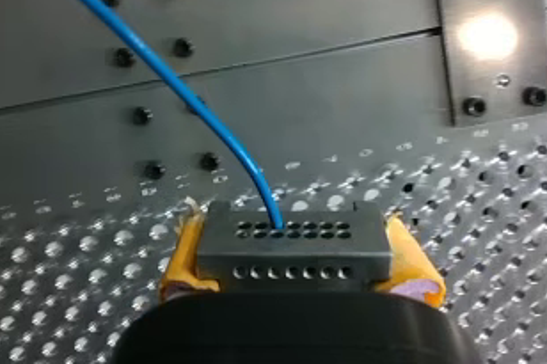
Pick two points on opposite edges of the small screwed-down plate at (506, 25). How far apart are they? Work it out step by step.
Actual size ≈ 4.8 cm
Opposite edges: (444, 32), (544, 22)
Size in the image = √((544 - 444)² + (32 - 22)²) = 100 px
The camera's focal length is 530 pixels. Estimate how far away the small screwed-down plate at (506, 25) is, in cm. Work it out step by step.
Distance from the camera = focal length × actual size / size in the image = 530 × 4.8 / 100 = 25.4 cm
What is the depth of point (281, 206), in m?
0.291
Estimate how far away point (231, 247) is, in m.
0.115
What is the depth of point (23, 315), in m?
0.309
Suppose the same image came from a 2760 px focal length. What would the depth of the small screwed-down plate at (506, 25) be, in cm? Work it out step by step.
Distance from the camera = focal length × actual size / size in the image = 2760 × 4.8 / 100 = 132.5 cm
